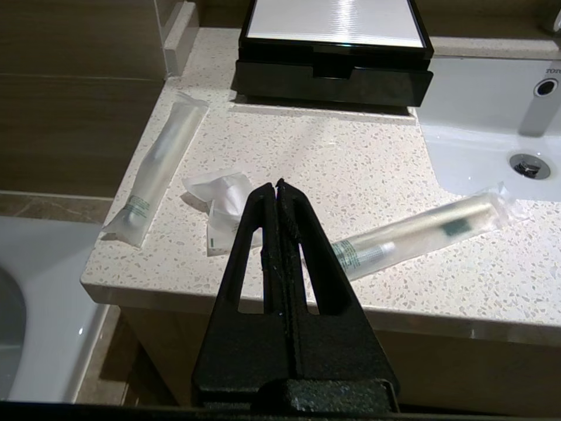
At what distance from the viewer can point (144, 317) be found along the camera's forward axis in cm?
37.6

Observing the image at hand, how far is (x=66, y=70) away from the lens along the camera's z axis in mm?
483

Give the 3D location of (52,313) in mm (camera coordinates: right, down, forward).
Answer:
(-326, 148, 511)

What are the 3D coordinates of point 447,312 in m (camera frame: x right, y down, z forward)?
(0.126, 0.078, 0.300)

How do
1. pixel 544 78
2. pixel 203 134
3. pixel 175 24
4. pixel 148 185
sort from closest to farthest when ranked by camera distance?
pixel 148 185, pixel 203 134, pixel 175 24, pixel 544 78

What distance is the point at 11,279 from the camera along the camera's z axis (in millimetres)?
566

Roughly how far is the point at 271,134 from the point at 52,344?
406mm

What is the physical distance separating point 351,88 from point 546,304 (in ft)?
0.902

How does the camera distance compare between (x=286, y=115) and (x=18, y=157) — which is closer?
(x=286, y=115)

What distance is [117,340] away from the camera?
52.3cm

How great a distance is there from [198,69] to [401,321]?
39.9 cm

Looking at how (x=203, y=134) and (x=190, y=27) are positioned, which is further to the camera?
(x=190, y=27)

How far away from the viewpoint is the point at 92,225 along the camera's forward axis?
61.4 cm

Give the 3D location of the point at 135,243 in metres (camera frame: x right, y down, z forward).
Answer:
(-0.126, 0.029, 0.320)

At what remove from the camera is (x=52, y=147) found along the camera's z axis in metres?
0.591

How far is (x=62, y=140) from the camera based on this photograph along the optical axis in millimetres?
579

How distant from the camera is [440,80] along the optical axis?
611mm

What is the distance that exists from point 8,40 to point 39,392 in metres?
0.451

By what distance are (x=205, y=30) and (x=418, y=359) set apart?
1.756 ft

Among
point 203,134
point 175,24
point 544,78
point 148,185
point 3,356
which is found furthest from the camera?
point 3,356

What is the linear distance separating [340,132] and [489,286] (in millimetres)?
214

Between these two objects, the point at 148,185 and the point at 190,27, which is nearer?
the point at 148,185

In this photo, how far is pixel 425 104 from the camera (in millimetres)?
634
